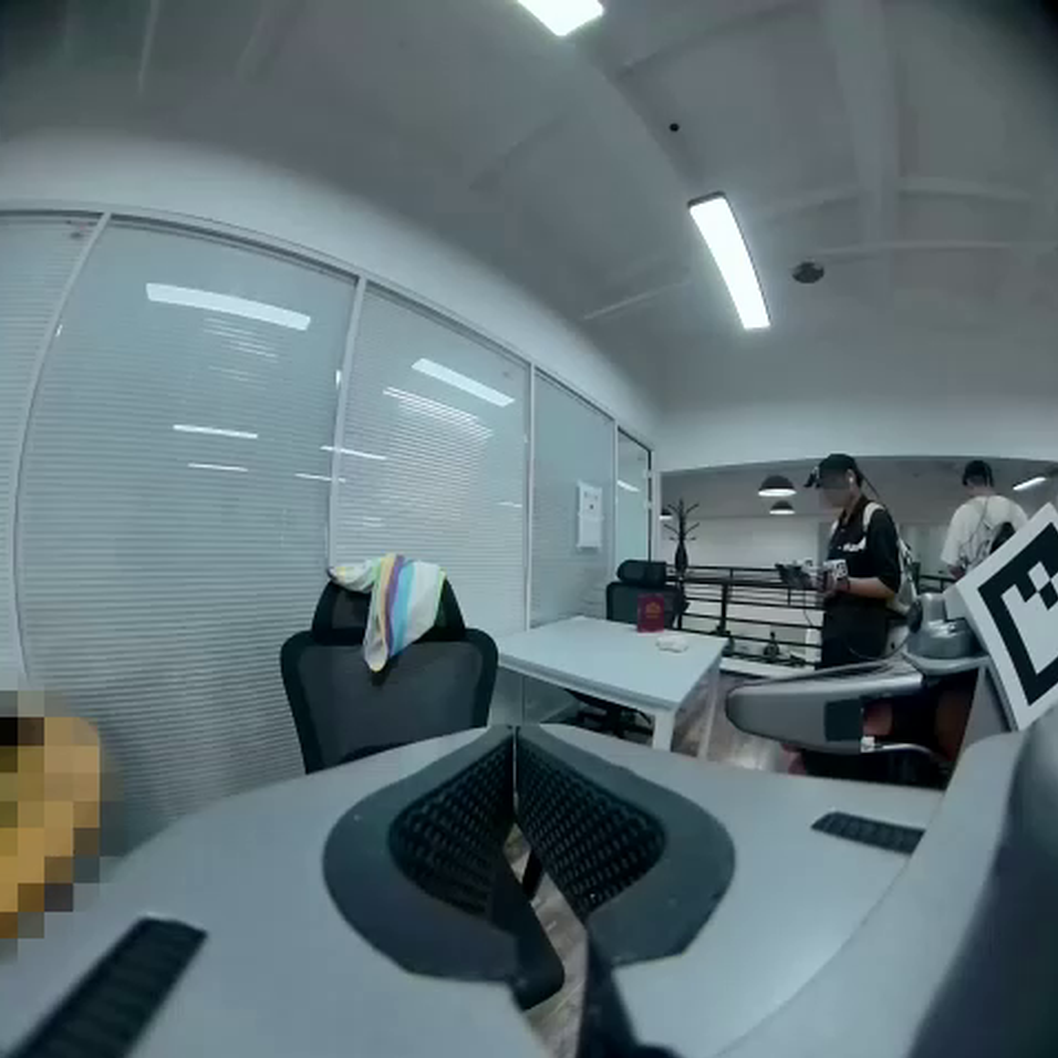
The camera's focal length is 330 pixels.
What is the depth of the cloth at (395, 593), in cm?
73.9
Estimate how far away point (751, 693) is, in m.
0.14
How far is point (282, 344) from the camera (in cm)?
89.7
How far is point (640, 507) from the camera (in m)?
2.97
